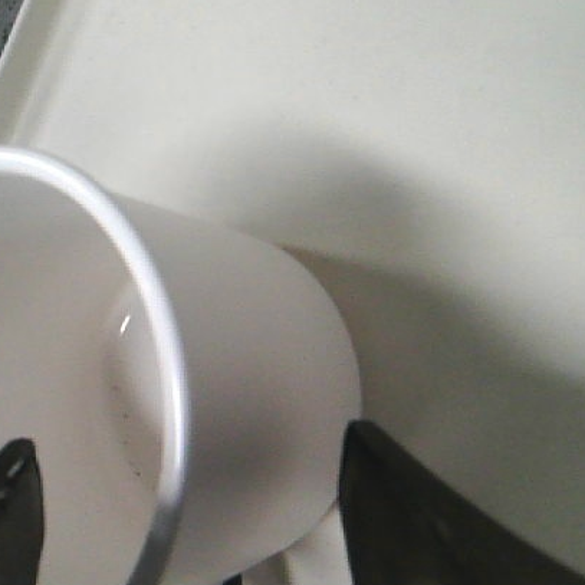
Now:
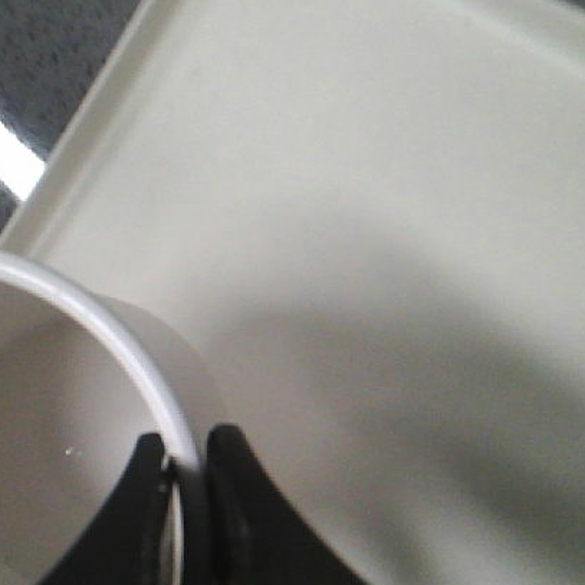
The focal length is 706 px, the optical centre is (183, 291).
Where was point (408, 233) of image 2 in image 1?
[366, 150]
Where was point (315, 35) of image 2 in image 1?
out of view
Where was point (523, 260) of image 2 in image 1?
[505, 157]
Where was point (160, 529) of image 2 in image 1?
on the gripper
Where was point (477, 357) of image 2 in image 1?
[465, 282]
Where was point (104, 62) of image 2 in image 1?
[19, 24]
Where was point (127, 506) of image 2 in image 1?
on the gripper
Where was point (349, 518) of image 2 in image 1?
hidden
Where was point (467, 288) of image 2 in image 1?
[442, 202]
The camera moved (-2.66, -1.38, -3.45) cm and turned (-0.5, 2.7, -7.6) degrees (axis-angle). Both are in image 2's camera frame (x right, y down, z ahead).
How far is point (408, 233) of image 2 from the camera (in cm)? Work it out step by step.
Same point in image 1: (366, 150)
Lens distortion: small
With the camera's turn undone = (366, 150) rotated by (0.5, -2.7, 7.6) degrees = (348, 168)
Disparity in y = 168 - 233 = -65 px
Pixels from centre = 168 - 291 = -123 px
Depth = (focal length * move down - pixels from centre * move ahead) / disparity = (706 * (-1.38) - (-123) * (-3.45)) / (-65) = (-974.28 - 424.35) / (-65) = -1398.63 / (-65) = 21.5 cm
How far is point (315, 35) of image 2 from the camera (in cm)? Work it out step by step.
Same point in image 1: out of view, so can't triangulate
Depth ~ 24.3 cm
